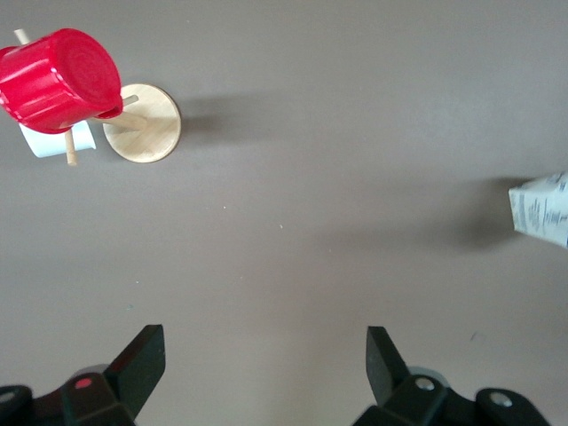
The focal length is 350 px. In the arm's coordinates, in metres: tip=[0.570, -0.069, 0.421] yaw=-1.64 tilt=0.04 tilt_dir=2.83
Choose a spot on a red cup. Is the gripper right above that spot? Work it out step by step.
Red cup: at (59, 78)
Spot straight below the gripper: (283, 221)
Gap right in the picture ≈ -0.159 m
Gap up in the picture ≈ 0.156 m
Picture right, in the arm's axes = (cos(yaw), sin(yaw)) = (cos(-1.64), sin(-1.64)) = (-0.069, -0.998)
Picture up, in the arm's axes = (-sin(yaw), cos(yaw)) = (0.998, -0.069)
Move = gap right × picture right + gap up × picture up = -0.159 × (-0.069, -0.998) + 0.156 × (0.998, -0.069) = (0.167, 0.148) m
New position = tip + move = (0.570, -0.069) + (0.167, 0.148) = (0.737, 0.079) m
Length of the move = √(0.167² + 0.148²) = 0.223 m
Lined up (within 0.02 m)? 0.223 ≥ 0.02, so no
